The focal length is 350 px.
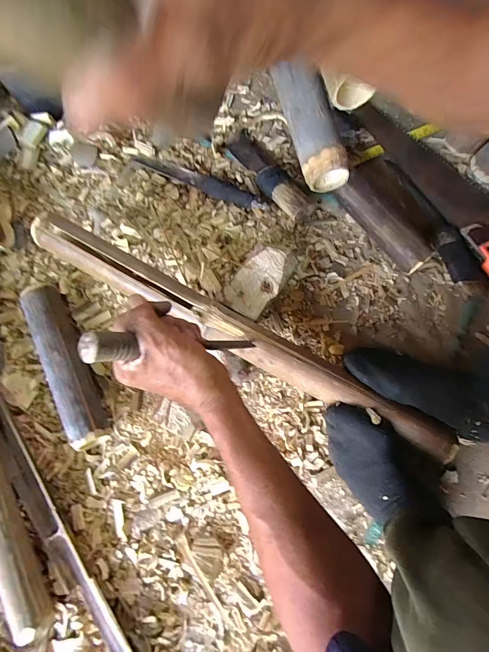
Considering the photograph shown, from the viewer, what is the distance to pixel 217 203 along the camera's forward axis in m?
0.62

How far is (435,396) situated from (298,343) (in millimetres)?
209

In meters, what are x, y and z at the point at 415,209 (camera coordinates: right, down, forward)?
(0.302, -0.206, 0.621)

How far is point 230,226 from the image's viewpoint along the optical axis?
61.4cm

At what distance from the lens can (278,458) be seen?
0.32 m

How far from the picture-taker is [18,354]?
0.57 m

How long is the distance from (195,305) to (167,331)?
0.18 m

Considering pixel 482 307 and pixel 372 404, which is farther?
pixel 482 307

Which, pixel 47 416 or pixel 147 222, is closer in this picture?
pixel 47 416

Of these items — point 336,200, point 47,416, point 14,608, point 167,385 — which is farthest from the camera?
point 336,200

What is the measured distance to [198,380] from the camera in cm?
31.7

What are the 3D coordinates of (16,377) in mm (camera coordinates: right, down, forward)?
(-357, 80, 552)

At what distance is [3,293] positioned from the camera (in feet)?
1.94

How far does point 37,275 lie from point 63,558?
1.414 ft

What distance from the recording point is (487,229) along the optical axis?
0.59 metres

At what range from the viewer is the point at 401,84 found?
0.22m

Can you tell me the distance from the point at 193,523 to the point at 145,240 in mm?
454

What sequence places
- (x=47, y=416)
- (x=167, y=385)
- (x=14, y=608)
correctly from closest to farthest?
(x=167, y=385) < (x=14, y=608) < (x=47, y=416)

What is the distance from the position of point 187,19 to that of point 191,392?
0.26 metres

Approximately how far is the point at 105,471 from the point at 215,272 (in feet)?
1.16

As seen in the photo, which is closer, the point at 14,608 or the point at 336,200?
the point at 14,608

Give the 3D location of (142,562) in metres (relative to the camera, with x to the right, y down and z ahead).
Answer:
(-0.141, 0.327, 0.488)

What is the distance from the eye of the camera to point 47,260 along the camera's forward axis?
1.976ft
